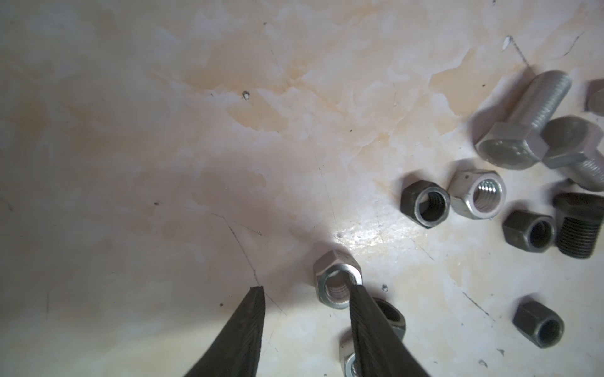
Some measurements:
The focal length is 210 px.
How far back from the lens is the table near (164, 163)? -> It's roughly 10.2 centimeters from the lens.
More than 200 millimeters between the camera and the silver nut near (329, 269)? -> No
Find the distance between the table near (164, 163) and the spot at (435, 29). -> 15.2 centimeters
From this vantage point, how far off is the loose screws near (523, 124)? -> I'd say 10.1 centimeters.
